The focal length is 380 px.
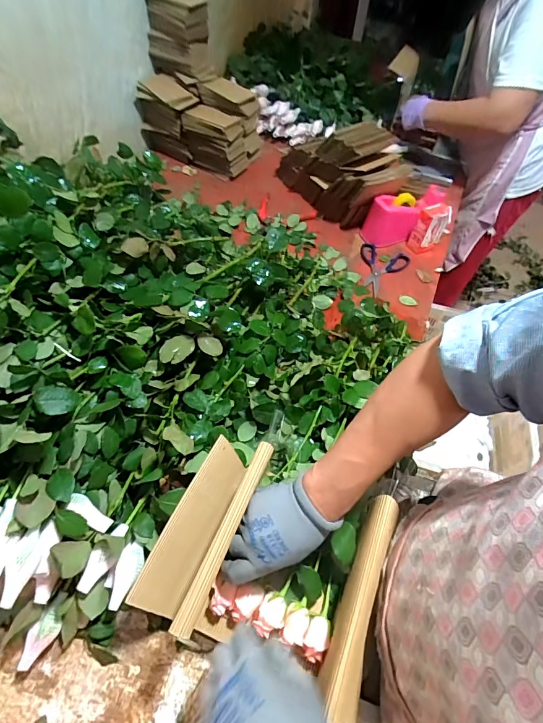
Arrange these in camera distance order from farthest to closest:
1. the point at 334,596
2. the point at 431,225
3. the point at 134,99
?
the point at 134,99, the point at 431,225, the point at 334,596

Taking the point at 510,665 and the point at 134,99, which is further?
the point at 134,99

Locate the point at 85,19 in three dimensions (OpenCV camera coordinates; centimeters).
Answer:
(-40.3, -74.3, 81.4)

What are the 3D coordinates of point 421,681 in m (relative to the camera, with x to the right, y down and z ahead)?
(0.124, 0.265, 0.310)

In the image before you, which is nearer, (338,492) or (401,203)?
(338,492)

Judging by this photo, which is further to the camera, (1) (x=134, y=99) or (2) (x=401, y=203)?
(1) (x=134, y=99)

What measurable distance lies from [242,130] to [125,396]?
0.861 m

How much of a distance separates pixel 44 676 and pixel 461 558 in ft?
1.691

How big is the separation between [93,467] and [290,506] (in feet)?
0.894

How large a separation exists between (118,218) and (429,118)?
966 millimetres

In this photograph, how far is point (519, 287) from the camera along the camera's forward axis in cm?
219.3

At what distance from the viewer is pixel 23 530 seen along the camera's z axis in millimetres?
420

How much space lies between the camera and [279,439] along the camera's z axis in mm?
610

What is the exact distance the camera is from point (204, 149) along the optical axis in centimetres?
107.2

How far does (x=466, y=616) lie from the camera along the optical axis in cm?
25.8

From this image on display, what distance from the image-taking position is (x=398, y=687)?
34.5cm

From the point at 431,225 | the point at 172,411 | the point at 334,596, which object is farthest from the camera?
the point at 431,225

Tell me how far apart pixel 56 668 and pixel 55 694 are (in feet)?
0.081

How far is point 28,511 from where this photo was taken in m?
0.430

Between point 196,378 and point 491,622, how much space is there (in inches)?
18.63

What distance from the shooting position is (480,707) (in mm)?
227

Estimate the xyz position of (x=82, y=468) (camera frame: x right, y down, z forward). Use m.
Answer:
(-0.248, 0.141, 0.494)

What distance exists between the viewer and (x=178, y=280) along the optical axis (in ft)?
2.195
